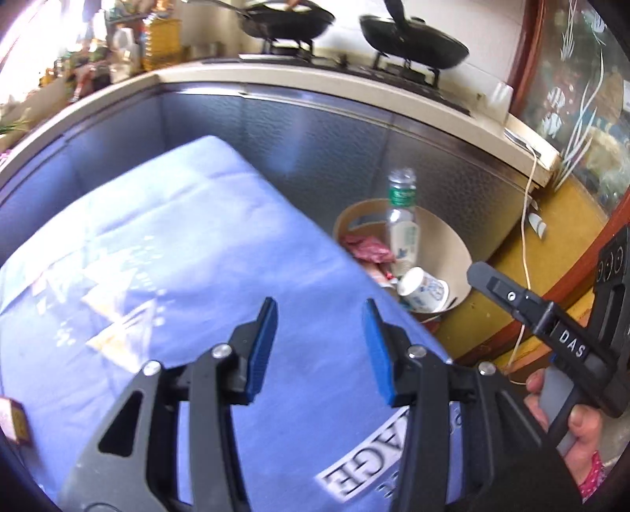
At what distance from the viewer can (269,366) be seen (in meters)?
0.17

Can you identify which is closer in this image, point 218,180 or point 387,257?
point 218,180

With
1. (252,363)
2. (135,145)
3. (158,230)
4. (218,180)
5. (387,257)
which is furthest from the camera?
(135,145)

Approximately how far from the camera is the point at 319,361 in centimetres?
17.5

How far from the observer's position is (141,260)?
0.644ft

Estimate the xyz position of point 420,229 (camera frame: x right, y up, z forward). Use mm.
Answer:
(177, 35, 396)

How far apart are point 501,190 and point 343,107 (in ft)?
1.28

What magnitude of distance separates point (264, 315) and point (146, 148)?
86.9 cm

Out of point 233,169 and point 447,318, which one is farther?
point 447,318

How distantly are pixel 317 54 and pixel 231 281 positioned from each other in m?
1.03

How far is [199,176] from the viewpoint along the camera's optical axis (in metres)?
0.28

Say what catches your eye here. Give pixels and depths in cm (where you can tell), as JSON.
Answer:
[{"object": "tan waste bin", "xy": [461, 252], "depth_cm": 33.7}, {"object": "blue cloth-covered table", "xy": [165, 244], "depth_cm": 21.3}, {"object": "crumpled red wrapper", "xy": [366, 248], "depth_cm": 35.0}, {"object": "white printed cup", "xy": [423, 290], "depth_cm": 33.1}, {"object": "clear plastic bottle", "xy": [403, 232]}]

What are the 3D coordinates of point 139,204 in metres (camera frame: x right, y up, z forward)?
(-0.228, 0.058, 0.244)

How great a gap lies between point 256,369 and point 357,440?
13.2cm

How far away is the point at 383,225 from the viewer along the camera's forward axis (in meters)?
0.40

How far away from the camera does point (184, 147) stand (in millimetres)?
333

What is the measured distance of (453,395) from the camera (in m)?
0.06

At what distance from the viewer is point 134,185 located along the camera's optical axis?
0.27m
